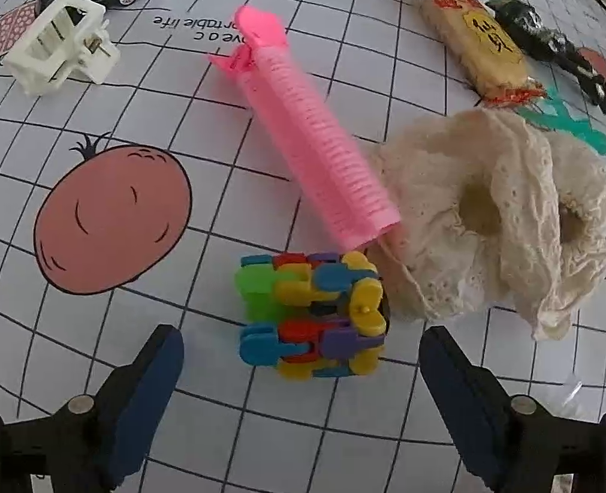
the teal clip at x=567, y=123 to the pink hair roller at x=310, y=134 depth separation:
3.9cm.
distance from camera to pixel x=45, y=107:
14.4cm.
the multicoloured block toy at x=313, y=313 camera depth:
10.2cm.
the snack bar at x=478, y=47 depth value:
15.4cm.
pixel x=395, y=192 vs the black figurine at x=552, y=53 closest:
Pixel x=395, y=192.
